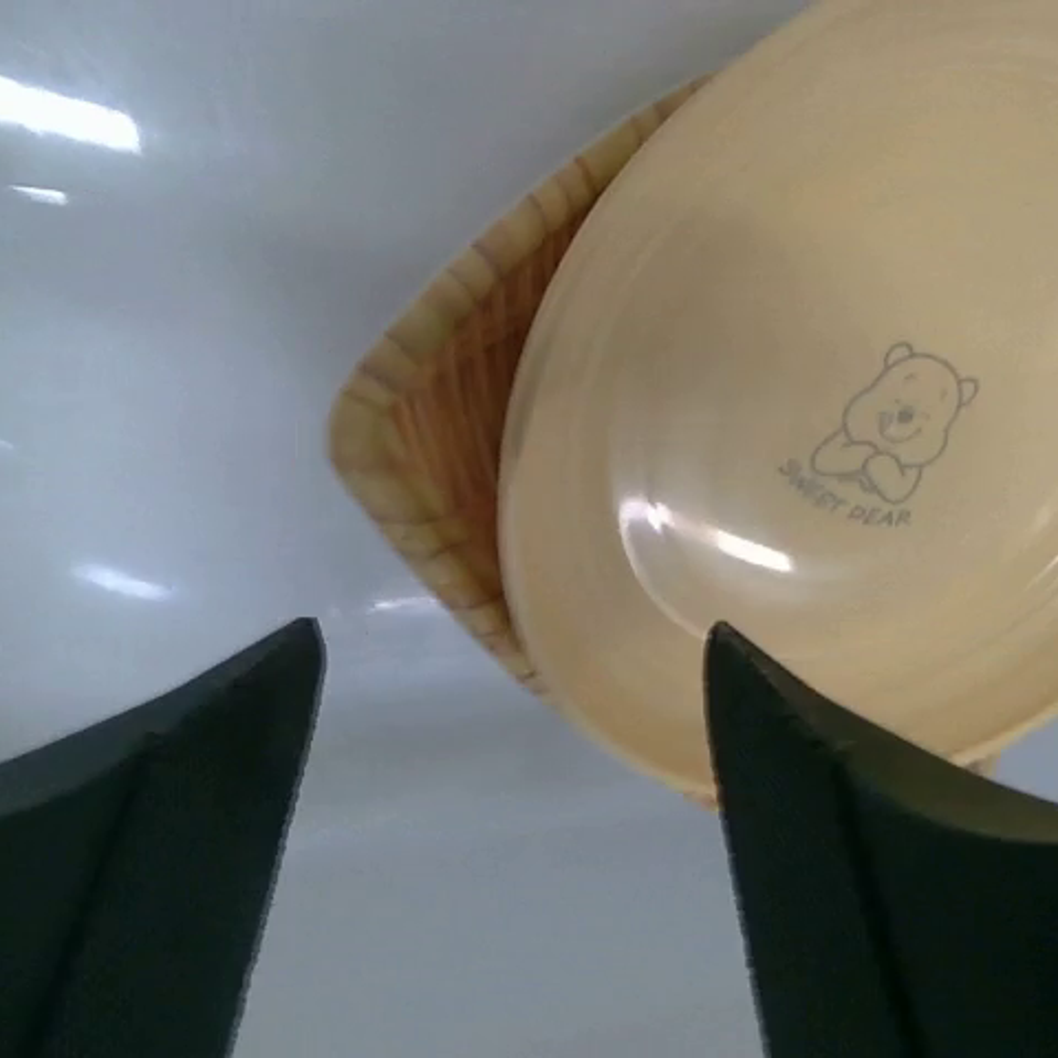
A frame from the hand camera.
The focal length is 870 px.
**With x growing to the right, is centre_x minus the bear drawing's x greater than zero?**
no

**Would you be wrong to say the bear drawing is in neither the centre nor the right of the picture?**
yes

